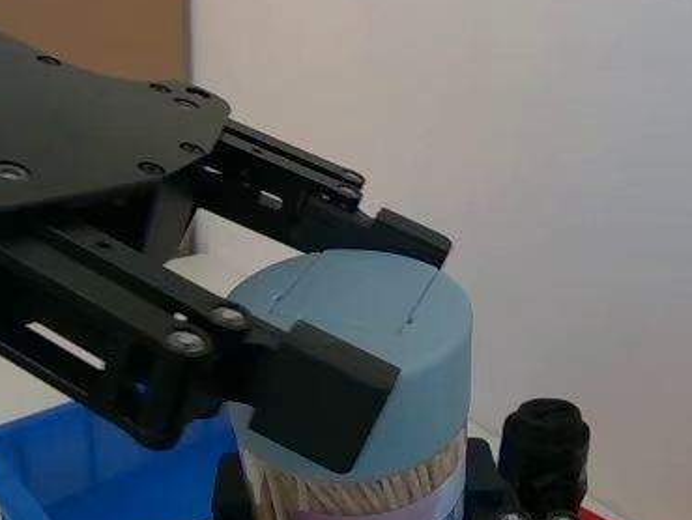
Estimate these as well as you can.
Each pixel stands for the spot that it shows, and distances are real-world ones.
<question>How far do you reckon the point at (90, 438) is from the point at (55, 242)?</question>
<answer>17.3 in</answer>
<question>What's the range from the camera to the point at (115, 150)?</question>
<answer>5.4 in</answer>
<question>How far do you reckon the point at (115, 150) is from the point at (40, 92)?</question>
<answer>1.0 in</answer>
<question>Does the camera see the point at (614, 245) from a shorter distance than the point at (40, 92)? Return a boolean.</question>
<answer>False</answer>
